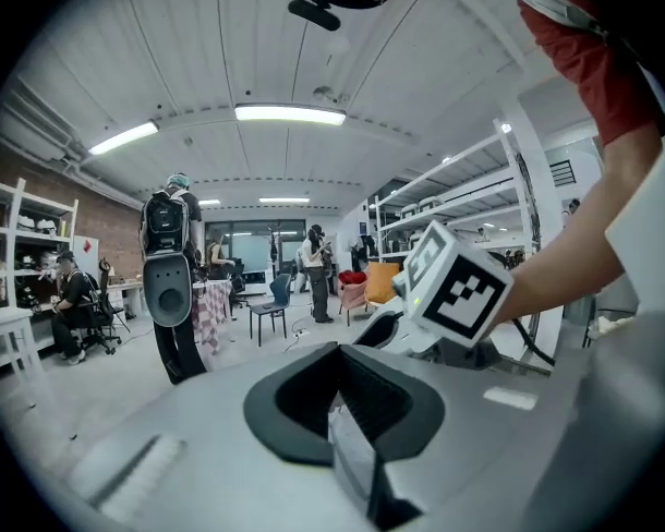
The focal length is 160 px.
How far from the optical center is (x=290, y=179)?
3.47 meters

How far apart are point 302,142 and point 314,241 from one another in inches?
66.47

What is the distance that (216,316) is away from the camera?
1.36m

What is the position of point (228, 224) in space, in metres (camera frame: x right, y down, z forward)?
(-3.180, -1.272, 4.442)

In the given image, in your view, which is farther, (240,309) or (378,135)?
(240,309)

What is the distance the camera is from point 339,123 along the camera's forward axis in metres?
1.55

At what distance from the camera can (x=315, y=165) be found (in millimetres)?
3004

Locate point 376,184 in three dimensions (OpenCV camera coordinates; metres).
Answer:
(1.143, -2.114, 3.903)

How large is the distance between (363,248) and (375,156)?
3.20 metres

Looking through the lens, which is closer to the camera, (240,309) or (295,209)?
(240,309)

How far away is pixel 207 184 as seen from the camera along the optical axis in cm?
301.4

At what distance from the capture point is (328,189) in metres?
4.01

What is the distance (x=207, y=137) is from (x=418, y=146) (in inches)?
134.47

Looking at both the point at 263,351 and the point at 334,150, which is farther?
the point at 334,150

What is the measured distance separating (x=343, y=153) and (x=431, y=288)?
3.30 meters

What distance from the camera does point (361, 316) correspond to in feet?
9.02

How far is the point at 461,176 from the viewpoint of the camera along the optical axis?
4.858ft

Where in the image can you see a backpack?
(168, 271)
